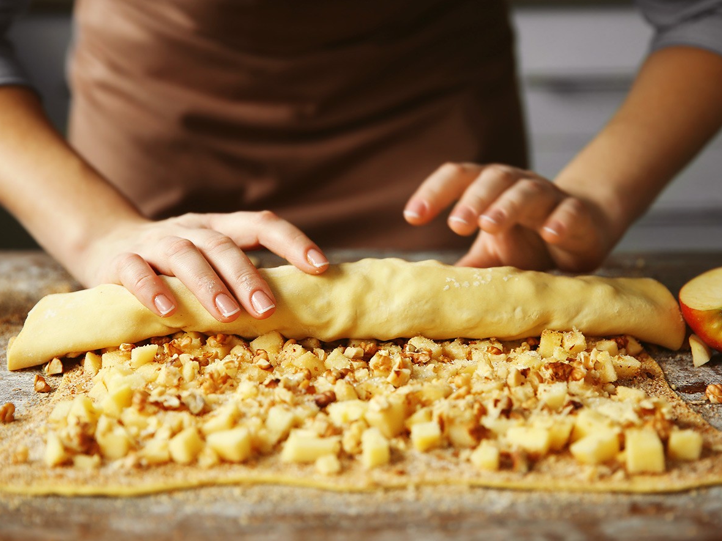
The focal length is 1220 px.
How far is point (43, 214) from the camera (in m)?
0.748
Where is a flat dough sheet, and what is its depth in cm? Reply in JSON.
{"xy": [393, 474], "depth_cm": 56.2}
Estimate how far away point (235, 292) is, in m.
0.654
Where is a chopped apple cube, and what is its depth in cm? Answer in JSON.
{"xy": [308, 447], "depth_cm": 56.9}
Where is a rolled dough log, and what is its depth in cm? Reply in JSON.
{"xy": [366, 309], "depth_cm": 67.9}
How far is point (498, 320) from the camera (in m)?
0.680
